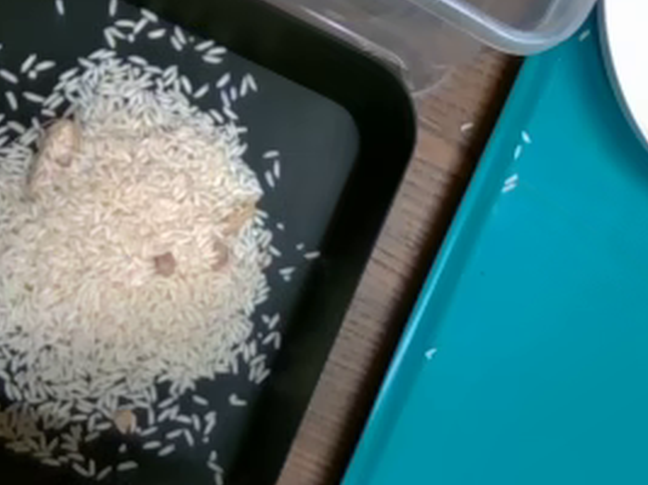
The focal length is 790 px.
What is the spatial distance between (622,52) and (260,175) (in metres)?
0.16

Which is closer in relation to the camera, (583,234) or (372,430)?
(372,430)

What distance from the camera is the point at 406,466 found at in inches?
12.39

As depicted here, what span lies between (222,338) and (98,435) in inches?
2.27

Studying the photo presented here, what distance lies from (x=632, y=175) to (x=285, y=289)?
6.11 inches

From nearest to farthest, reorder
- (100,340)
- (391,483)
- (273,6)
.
1. (273,6)
2. (100,340)
3. (391,483)

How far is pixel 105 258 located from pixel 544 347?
0.588 feet

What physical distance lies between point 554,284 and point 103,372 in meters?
0.18

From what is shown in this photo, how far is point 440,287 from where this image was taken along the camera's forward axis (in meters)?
0.31

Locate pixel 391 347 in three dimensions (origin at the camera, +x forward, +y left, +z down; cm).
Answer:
(31.4, -2.8, 4.3)

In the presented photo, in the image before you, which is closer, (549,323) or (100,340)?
(100,340)

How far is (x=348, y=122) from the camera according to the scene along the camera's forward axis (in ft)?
1.01

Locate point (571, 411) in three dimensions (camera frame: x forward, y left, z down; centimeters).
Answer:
(32.7, -10.6, 7.2)

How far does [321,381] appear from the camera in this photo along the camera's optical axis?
12.20 inches

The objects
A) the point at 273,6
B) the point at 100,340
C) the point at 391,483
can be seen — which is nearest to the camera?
the point at 273,6

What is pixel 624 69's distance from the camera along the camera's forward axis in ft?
1.06

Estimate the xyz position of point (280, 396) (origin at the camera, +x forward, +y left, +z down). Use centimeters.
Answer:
(30.0, 1.6, 5.9)

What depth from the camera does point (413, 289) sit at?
316 mm

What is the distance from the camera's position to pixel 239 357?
0.986ft

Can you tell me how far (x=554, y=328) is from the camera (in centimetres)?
32.5

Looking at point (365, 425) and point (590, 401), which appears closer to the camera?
point (365, 425)

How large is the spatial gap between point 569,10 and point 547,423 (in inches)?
7.06

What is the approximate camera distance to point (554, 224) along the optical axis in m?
0.33
